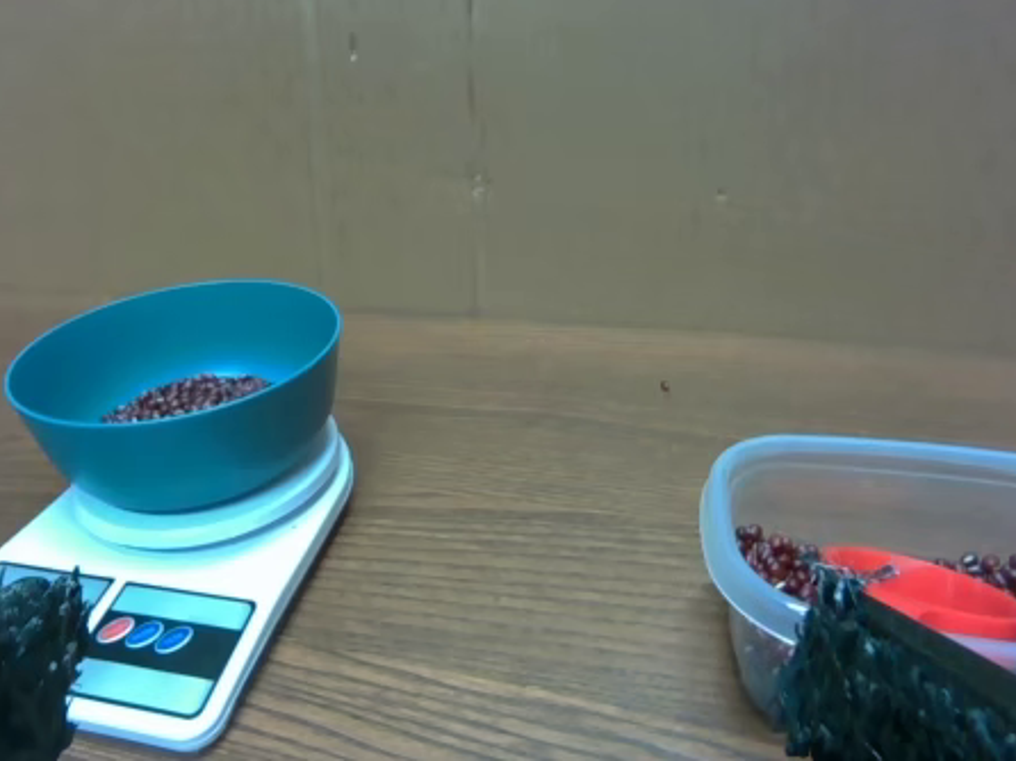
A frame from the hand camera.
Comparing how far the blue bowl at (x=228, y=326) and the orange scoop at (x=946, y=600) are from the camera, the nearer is the orange scoop.
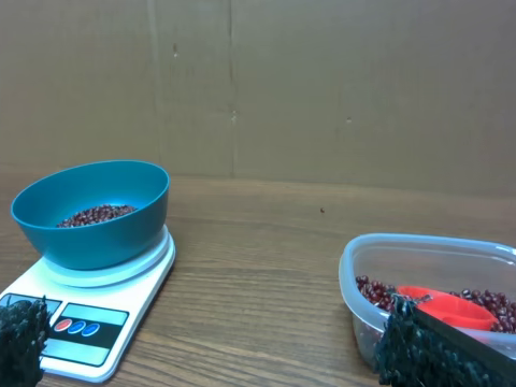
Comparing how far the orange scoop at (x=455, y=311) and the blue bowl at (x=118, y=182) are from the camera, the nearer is the orange scoop.
